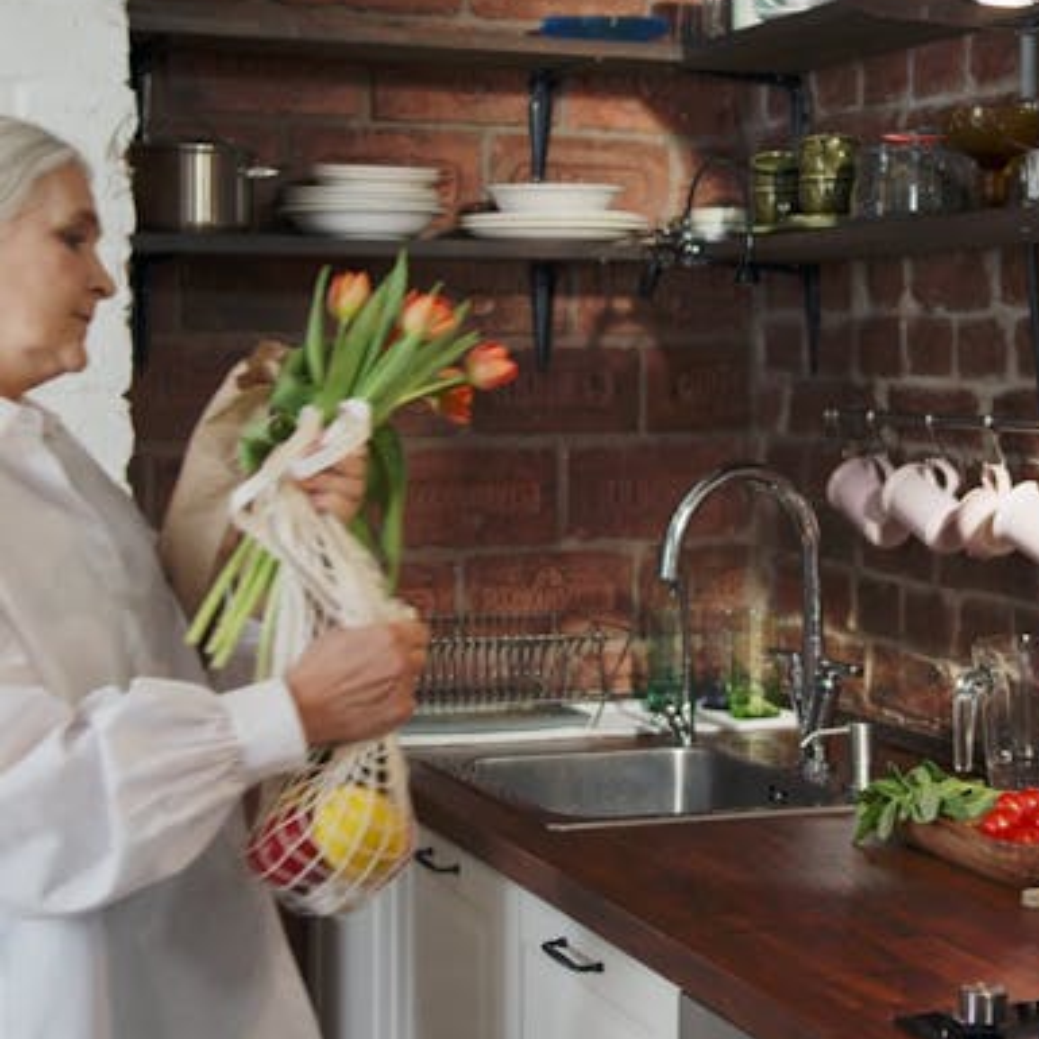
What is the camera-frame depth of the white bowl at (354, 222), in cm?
314.8
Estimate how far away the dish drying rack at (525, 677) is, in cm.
341.6
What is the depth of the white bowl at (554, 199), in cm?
322.9
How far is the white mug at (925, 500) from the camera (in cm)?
293.4
